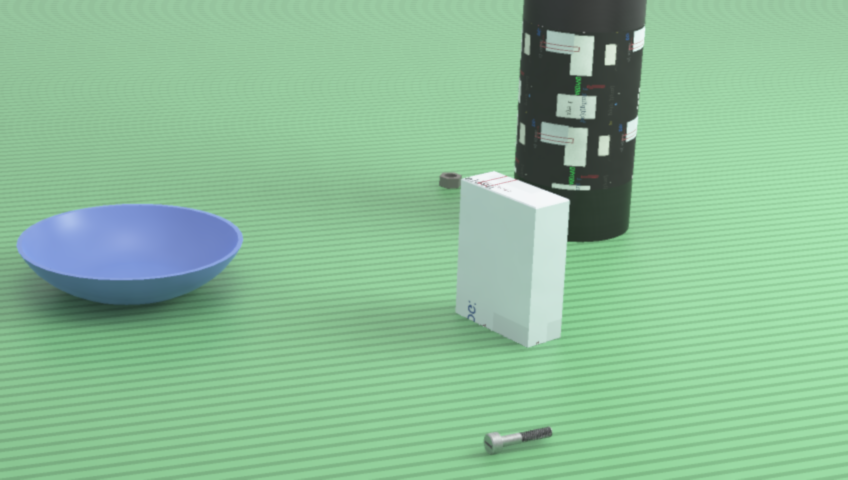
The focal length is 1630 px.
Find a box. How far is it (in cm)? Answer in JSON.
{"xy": [511, 258], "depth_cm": 99.4}
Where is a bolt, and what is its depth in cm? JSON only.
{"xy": [499, 441], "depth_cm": 86.0}
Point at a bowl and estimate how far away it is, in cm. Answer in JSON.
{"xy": [130, 251], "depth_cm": 111.5}
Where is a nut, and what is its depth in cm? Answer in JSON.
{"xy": [450, 180], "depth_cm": 128.9}
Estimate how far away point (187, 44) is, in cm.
172.6
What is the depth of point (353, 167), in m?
1.336
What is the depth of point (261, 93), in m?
1.547
